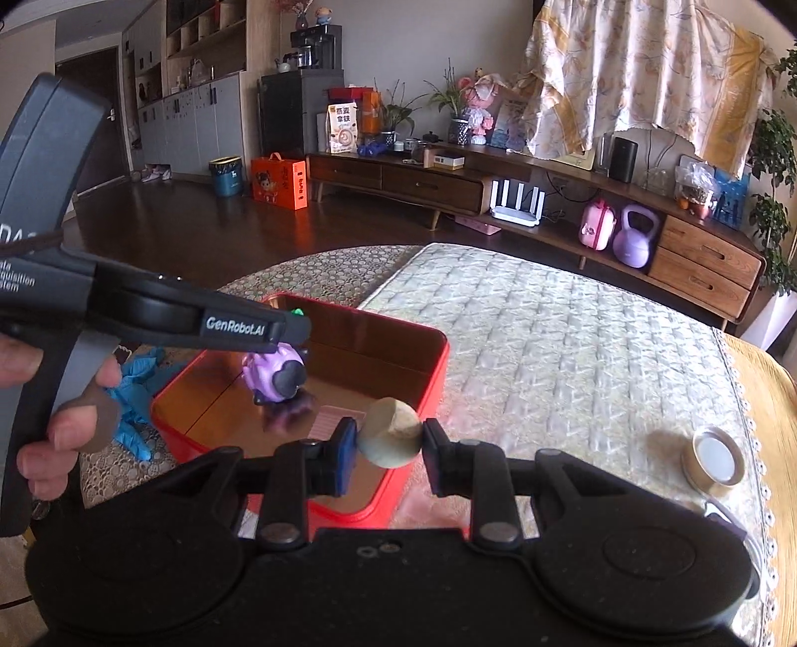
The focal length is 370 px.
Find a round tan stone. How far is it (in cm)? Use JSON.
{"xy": [390, 432], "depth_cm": 12.3}
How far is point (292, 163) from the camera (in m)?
1.975
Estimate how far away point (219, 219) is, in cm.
211.3
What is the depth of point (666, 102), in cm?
99.3
